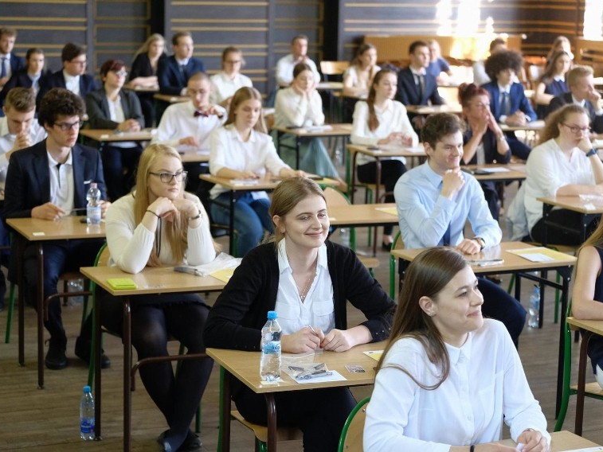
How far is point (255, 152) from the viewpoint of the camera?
675 cm

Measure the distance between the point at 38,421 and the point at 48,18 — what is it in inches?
393

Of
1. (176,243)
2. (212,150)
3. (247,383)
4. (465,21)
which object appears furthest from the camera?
(465,21)

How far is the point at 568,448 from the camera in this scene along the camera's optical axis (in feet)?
8.48

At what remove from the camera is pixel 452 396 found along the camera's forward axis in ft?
8.79

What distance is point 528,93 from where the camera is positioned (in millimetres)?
12055

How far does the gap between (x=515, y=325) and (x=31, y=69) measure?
7.16 meters

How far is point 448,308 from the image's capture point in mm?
2658

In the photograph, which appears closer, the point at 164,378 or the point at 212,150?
the point at 164,378

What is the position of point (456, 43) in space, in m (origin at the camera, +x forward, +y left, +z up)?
(15.71, -2.39, 2.81)

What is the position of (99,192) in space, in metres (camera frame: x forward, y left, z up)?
(5.44, 1.07, 0.18)

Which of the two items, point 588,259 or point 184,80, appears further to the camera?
point 184,80

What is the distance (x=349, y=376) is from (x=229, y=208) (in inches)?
137

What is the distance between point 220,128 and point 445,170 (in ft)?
7.07

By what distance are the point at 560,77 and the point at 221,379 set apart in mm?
8670

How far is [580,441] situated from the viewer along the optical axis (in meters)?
2.63

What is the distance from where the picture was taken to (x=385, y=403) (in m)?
2.58

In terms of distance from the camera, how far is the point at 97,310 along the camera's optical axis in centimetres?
423

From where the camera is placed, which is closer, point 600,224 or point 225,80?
point 600,224

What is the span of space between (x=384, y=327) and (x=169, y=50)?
11.1 m

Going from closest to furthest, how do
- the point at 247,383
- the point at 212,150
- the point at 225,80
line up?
1. the point at 247,383
2. the point at 212,150
3. the point at 225,80

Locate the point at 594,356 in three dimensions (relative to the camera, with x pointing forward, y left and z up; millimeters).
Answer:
(3742, -1073, -477)

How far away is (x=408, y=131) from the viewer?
826 centimetres
